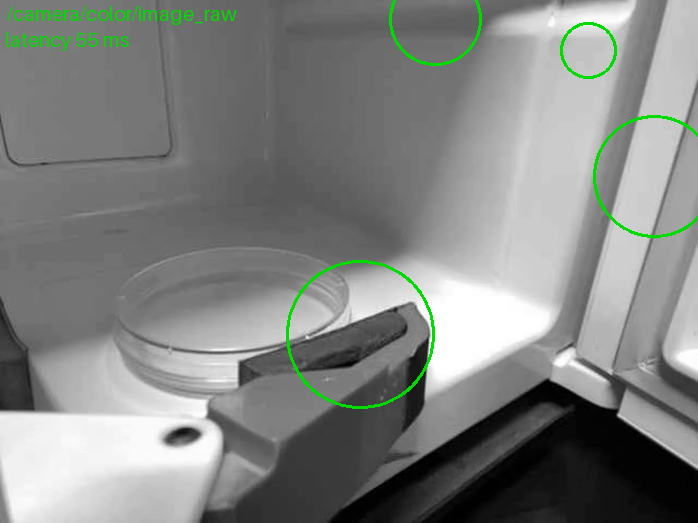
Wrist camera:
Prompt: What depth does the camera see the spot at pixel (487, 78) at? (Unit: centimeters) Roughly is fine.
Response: 22

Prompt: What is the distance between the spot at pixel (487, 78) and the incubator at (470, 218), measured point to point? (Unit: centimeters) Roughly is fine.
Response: 7

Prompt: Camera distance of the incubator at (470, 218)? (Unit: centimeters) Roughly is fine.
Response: 25

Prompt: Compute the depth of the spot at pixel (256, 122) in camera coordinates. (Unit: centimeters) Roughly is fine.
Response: 39

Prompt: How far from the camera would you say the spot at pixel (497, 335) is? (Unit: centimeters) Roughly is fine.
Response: 22

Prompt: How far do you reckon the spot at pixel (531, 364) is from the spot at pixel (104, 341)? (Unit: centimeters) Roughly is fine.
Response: 19

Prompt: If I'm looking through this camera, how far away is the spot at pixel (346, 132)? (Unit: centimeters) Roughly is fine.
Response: 32

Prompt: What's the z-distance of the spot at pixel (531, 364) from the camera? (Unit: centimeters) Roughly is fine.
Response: 22

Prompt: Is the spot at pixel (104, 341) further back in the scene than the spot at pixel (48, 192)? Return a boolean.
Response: false

